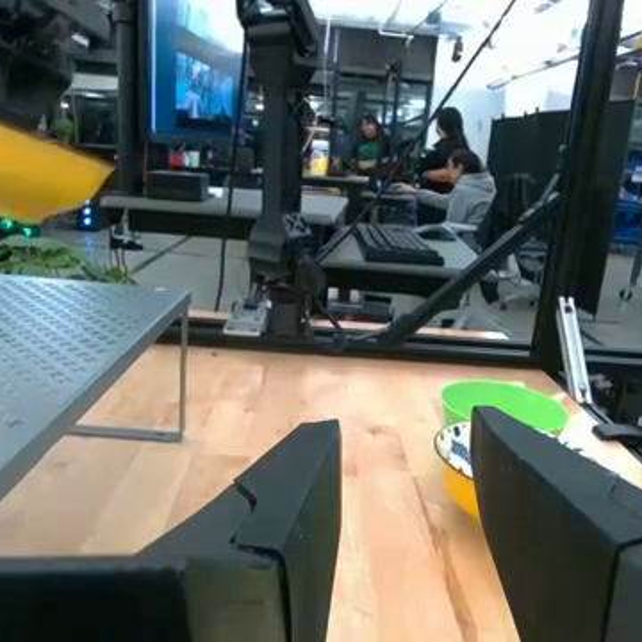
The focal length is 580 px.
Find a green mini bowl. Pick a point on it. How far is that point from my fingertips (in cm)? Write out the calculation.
Where the fingertips would meet: at (400, 427), depth ≈ 11.0 cm
Green mini bowl: at (526, 403), depth ≈ 57.5 cm
Forward = object depth − fingertip depth = 57.5 − 11.0 = 46.5 cm
Right of the fingertips ≈ 16.9 cm
Down from the fingertips ≈ 5.8 cm
Straight-line distance = √(forward² + right² + down²) = √(46.5² + 16.9² + 5.8²) = 49.8 cm
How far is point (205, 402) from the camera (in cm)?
61.0
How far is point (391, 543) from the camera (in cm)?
41.1
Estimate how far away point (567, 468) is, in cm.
7.8
